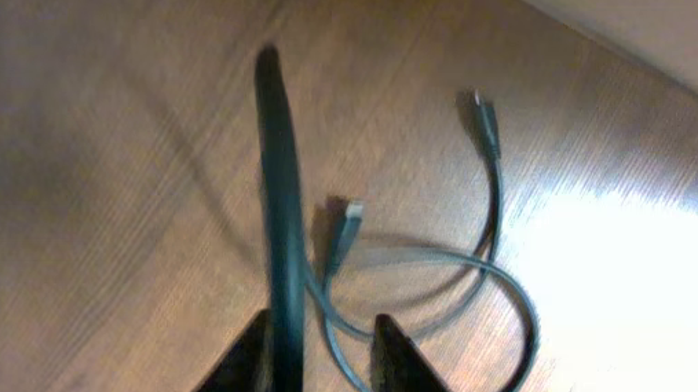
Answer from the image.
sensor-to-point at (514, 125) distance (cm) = 29.9
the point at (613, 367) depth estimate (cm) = 31.1
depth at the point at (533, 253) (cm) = 30.4
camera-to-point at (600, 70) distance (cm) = 29.7
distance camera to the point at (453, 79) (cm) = 29.6
